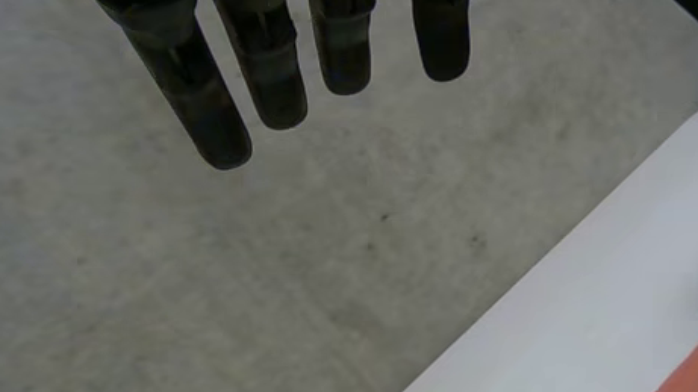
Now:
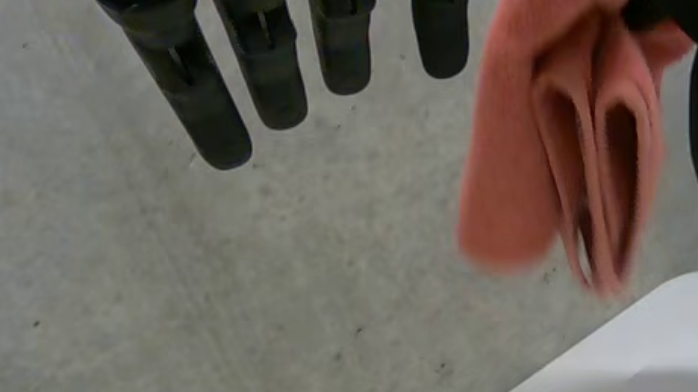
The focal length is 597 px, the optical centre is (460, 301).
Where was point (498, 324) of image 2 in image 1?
[523, 188]
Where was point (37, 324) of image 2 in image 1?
[82, 262]
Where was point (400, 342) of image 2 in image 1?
[427, 222]
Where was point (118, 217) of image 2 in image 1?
[129, 147]
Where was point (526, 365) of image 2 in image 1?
[559, 225]
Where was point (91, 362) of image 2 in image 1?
[140, 288]
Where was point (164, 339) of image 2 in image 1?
[201, 256]
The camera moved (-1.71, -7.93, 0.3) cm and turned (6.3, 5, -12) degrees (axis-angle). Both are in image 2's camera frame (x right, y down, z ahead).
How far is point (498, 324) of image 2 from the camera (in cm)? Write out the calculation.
Same point in image 1: (523, 188)
Lens distortion: small
Corrected for the turn = (523, 188) rotated by (-6.3, -5, 12) degrees = (485, 265)
Disparity in y = 265 − 324 = -59 px
Pixels from centre = 265 − 301 = -36 px
Depth = (focal length × move down − pixels from centre × move ahead) / disparity = (597 × (-7.93) − (-36) × 0.3) / (-59) = (-4734.21 − (-10.8)) / (-59) = -4723.41 / (-59) = 80.1 cm
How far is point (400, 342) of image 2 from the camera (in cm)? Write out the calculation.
Same point in image 1: (427, 222)
Lens distortion: small
Corrected for the turn = (427, 222) rotated by (-6.3, -5, 12) degrees = (386, 277)
Disparity in y = 277 − 342 = -65 px
Pixels from centre = 277 − 301 = -24 px
Depth = (focal length × move down − pixels from centre × move ahead) / disparity = (597 × (-7.93) − (-24) × 0.3) / (-65) = (-4734.21 − (-7.2)) / (-65) = -4727.01 / (-65) = 72.7 cm
